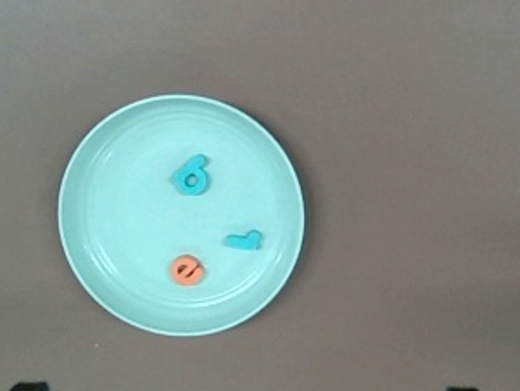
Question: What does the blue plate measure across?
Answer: 19.7 cm

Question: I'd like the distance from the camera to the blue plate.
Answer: 55.6 cm

